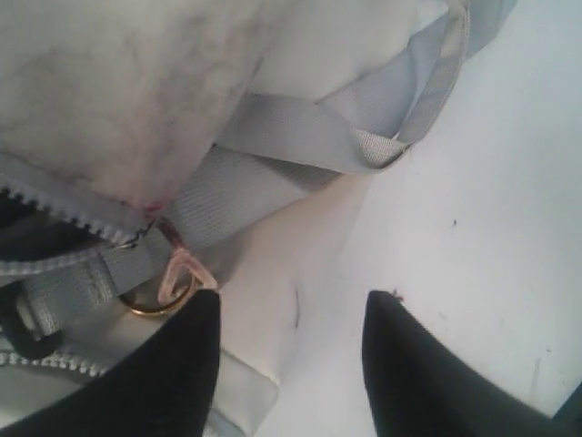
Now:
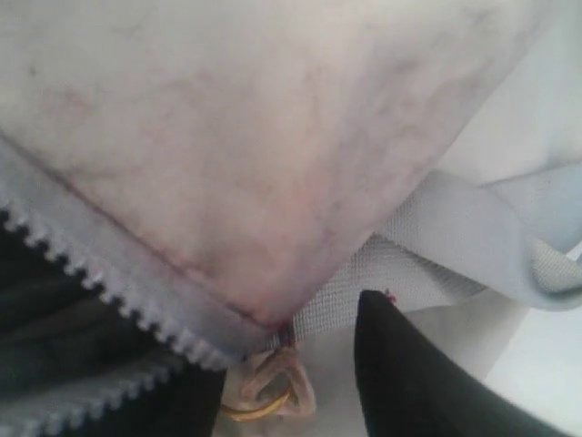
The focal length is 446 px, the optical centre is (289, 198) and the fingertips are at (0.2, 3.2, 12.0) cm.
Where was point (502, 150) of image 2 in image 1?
[325, 71]
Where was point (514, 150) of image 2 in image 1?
[334, 69]
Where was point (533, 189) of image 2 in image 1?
[351, 96]
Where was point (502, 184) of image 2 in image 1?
[332, 95]
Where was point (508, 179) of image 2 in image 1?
[333, 92]
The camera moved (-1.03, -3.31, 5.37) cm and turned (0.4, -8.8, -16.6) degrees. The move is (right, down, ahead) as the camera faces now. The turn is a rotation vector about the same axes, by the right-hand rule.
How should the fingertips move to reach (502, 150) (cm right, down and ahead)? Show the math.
Same point in image 1: (325, 71)
Lens distortion: small
Without the rotation = (325, 71) rotated by (-0.4, 8.8, 16.6) degrees = (430, 97)
Shift in x = 430 - 502 = -72 px
Pixels from centre = 430 - 289 = 141 px
Depth = (focal length · move right - pixels from centre · move ahead) / shift = (446 · (-1.03) - 141 · 5.37) / (-72) = (-459.38 - 757.17) / (-72) = -1216.55 / (-72) = 16.9 cm
Right of the camera = (x - centre x) · depth / focal length = (502 - 289) · 16.9 / 446 = 8.1 cm
Down from the camera = (y - centre y) · depth / focal length = (150 - 198) · 16.9 / 446 = -1.8 cm
Offset = (right, down, depth) - fingertips = (8.1, -1.8, 16.9) - (0.2, 3.2, 12.0) = (7.9, -5.0, 4.9) cm
Is that point where the fingertips would close? no
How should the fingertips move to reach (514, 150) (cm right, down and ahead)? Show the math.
Same point in image 1: (334, 69)
Lens distortion: small
Without the rotation = (334, 69) rotated by (-0.4, 8.8, 16.6) degrees = (440, 97)
Shift in x = 440 - 514 = -74 px
Pixels from centre = 440 - 289 = 151 px
Depth = (focal length · move right - pixels from centre · move ahead) / shift = (446 · (-1.03) - 151 · 5.37) / (-74) = (-459.38 - 810.87) / (-74) = -1270.25 / (-74) = 17.2 cm
Right of the camera = (x - centre x) · depth / focal length = (514 - 289) · 17.2 / 446 = 8.7 cm
Down from the camera = (y - centre y) · depth / focal length = (150 - 198) · 17.2 / 446 = -1.9 cm
Offset = (right, down, depth) - fingertips = (8.7, -1.9, 17.2) - (0.2, 3.2, 12.0) = (8.5, -5.1, 5.2) cm
Is that point where the fingertips would close? no
